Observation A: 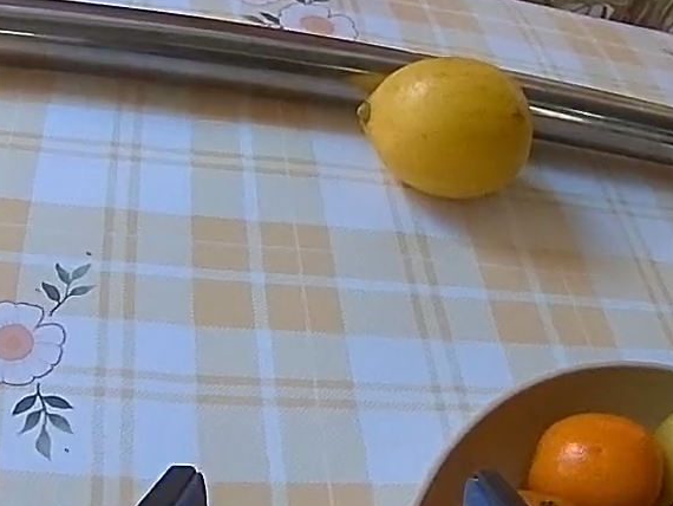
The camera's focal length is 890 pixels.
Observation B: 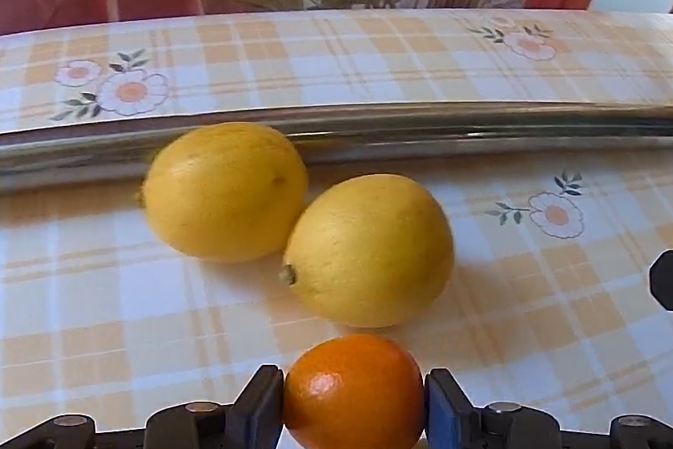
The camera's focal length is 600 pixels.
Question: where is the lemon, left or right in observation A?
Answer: Right.

